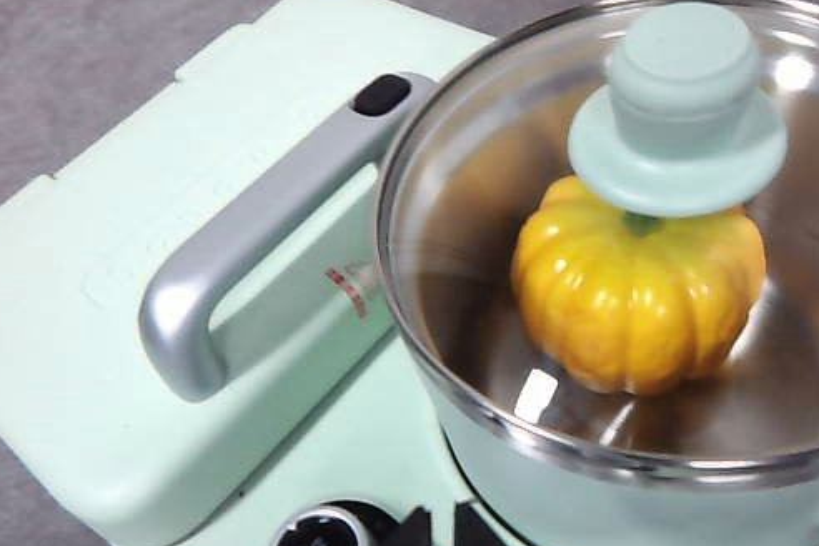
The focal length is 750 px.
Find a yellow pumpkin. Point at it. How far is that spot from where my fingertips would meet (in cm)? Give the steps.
Where the fingertips would meet: pixel (445, 530), depth: about 12.3 cm
Yellow pumpkin: pixel (638, 302), depth: about 22.7 cm
Ahead = object depth - fingertip depth = 22.7 - 12.3 = 10.4 cm
Right of the fingertips: about 5.9 cm
Down from the fingertips: about -4.4 cm
Total distance = sqrt(ahead^2 + right^2 + down^2) = sqrt(10.4^2 + 5.9^2 + (-4.4)^2) = 12.7 cm
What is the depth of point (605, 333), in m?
0.23
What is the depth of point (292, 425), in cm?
27.1
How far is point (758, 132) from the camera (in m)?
0.17
